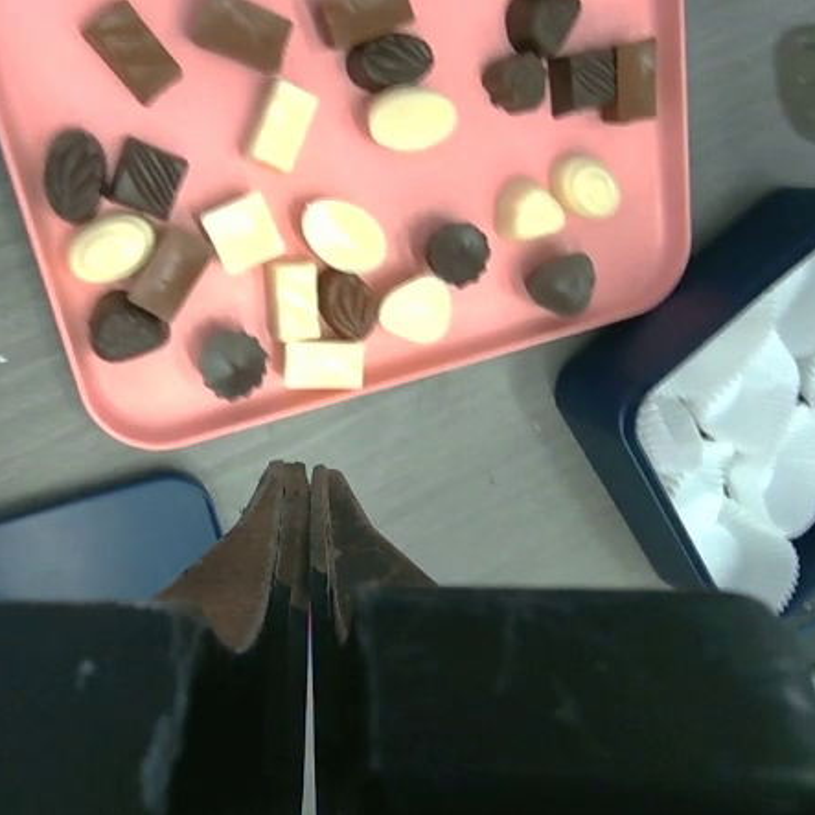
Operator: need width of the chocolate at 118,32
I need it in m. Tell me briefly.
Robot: The span of the chocolate at 118,32 from edge to edge is 0.021 metres.
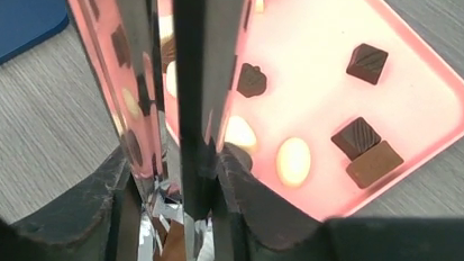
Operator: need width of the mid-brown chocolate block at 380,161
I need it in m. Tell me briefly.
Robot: The span of the mid-brown chocolate block at 380,161 from edge to edge is 0.021 metres.
